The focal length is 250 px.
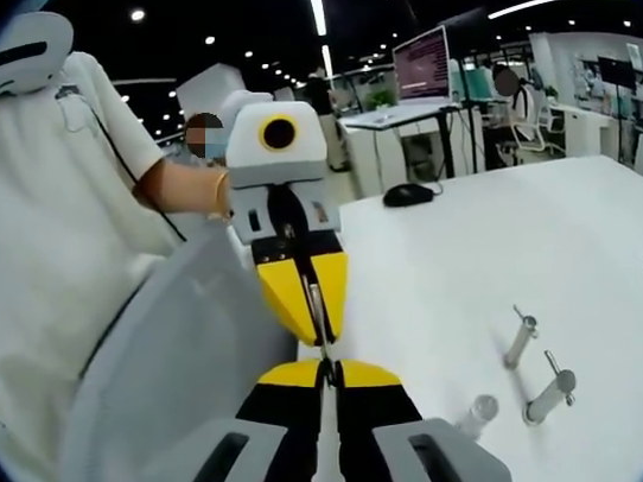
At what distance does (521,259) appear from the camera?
27.3cm

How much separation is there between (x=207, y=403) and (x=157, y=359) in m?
0.07

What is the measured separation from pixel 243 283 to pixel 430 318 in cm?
22.8

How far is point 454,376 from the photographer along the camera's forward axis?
7.30 inches

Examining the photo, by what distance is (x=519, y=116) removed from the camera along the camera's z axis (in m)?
1.50

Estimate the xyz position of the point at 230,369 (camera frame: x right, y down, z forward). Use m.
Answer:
(-0.097, 0.137, 0.232)

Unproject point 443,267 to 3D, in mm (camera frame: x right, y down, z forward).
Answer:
(168, 36, 319)

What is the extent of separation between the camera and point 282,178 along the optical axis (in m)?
0.19

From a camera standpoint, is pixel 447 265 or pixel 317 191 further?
pixel 447 265

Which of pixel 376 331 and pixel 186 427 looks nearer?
pixel 186 427

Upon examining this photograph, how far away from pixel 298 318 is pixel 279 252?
0.145 feet

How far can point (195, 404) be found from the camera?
0.18 metres

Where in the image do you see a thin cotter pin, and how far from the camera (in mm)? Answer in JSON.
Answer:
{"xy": [316, 314], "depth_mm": 123}

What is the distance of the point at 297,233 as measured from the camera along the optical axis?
174mm

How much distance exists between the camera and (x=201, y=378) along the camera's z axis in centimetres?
20.0

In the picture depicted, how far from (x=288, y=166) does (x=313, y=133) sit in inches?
1.23

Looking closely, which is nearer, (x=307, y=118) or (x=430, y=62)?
(x=307, y=118)

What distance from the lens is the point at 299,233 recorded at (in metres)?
0.17
